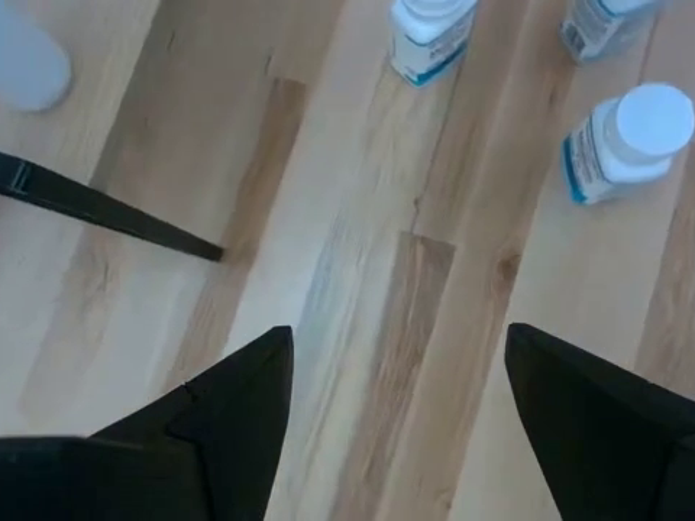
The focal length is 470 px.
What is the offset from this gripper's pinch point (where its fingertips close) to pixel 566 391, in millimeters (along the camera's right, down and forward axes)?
(26, 2, -30)

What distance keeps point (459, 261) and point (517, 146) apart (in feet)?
0.297

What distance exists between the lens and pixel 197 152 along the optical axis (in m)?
0.349

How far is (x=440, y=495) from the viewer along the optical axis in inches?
11.85

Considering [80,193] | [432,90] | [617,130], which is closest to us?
[80,193]

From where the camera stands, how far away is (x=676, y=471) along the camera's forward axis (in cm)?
5.6

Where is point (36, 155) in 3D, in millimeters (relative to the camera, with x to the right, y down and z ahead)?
(-128, -43, 194)

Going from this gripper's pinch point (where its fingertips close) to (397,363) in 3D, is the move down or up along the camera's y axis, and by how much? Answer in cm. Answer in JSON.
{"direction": "down", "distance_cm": 4.9}

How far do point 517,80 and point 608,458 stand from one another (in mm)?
318

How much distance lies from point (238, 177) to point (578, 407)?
304mm

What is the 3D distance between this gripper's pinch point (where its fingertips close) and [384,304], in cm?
21.2

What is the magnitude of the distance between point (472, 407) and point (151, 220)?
0.226 metres

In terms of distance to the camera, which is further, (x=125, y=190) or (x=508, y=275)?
(x=125, y=190)

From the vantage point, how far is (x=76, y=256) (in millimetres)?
347

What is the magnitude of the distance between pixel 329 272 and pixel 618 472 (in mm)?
267

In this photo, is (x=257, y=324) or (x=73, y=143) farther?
(x=257, y=324)

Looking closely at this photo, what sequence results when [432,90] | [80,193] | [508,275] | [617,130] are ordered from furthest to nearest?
[432,90] > [508,275] > [617,130] > [80,193]

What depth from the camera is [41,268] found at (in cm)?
34.9

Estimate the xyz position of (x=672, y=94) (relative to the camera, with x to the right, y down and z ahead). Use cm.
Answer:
(16.7, -8.5, 23.6)

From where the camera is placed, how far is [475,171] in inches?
12.83

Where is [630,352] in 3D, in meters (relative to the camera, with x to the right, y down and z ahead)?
(0.185, 0.060, 0.300)

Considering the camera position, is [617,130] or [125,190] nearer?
[617,130]

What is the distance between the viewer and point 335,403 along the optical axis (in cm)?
31.5

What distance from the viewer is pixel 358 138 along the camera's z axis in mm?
338

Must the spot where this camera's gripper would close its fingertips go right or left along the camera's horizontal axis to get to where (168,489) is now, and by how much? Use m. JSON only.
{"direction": "left", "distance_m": 0.032}

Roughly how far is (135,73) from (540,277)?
0.863 ft

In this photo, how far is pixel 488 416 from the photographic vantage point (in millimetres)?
304
